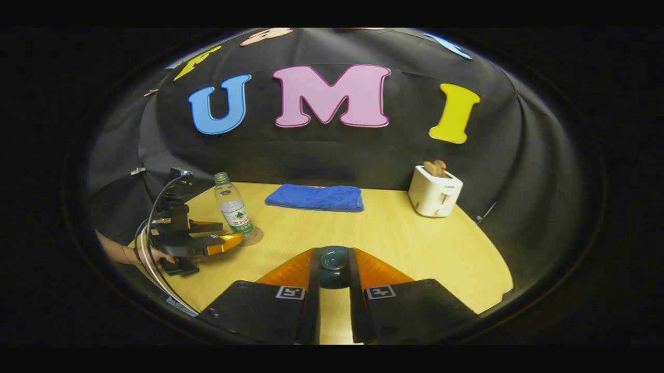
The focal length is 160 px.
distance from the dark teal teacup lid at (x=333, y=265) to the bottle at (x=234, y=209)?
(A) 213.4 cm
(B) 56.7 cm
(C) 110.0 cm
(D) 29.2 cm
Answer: D
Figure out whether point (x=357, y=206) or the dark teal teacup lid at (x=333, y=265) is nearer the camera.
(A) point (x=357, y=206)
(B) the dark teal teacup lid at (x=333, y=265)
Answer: B
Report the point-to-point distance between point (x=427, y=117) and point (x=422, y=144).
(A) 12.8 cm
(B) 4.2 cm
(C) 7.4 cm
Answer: A
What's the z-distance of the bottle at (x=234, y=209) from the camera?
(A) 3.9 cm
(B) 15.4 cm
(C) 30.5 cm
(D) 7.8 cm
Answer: C
